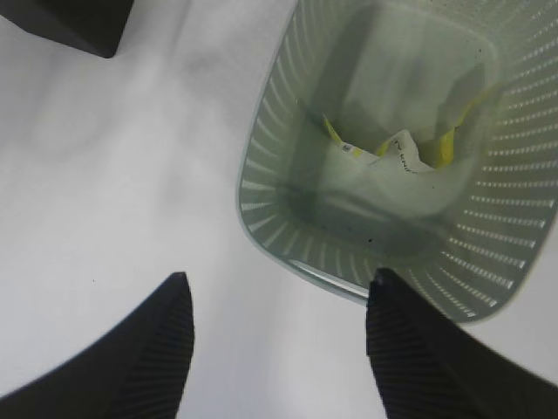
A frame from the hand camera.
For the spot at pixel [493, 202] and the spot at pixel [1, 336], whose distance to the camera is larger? the spot at pixel [1, 336]
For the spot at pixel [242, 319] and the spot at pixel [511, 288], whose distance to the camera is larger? the spot at pixel [242, 319]
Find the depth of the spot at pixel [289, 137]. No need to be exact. approximately 29 centimeters
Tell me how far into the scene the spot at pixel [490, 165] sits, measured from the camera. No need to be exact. approximately 27 centimeters
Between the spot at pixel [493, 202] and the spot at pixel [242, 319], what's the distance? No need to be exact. approximately 18 centimeters
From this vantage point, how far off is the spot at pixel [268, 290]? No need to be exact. approximately 30 centimeters
